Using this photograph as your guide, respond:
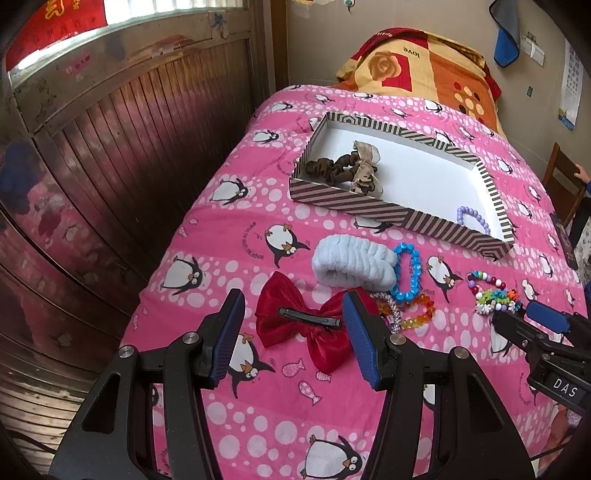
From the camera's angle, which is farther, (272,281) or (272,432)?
(272,281)

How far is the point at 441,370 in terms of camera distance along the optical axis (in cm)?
6.1

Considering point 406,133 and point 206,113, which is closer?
point 406,133

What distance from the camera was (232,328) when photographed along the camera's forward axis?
9.2 cm

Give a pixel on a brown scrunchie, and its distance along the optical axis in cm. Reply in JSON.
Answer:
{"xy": [332, 166], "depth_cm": 30.3}

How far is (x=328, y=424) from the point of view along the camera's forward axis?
144 mm

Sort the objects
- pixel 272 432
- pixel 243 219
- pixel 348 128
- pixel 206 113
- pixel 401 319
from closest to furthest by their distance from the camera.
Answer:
pixel 272 432, pixel 401 319, pixel 243 219, pixel 348 128, pixel 206 113

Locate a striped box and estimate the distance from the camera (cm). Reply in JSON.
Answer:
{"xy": [355, 207], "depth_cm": 26.3}

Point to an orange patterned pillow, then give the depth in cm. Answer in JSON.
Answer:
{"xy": [425, 69], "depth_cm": 44.7}

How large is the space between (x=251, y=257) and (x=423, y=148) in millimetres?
380

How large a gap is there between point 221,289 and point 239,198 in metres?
0.13

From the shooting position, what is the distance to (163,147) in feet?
1.12

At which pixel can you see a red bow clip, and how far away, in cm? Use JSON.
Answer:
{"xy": [307, 325], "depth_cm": 18.3}

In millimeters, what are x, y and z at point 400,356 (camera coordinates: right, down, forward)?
(38, 41, 66)

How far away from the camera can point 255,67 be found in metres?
0.55

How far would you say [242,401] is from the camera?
156 millimetres

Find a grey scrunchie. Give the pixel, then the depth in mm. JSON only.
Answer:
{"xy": [355, 266], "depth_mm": 192}

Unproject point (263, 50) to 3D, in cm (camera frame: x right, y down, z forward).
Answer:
(-9.6, -64.0, 55.5)

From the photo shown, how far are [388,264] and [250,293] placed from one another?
5.33 inches

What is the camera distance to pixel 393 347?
0.236 ft

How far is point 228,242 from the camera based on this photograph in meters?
0.25

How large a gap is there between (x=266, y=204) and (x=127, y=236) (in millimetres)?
238

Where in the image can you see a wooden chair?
(559, 193)
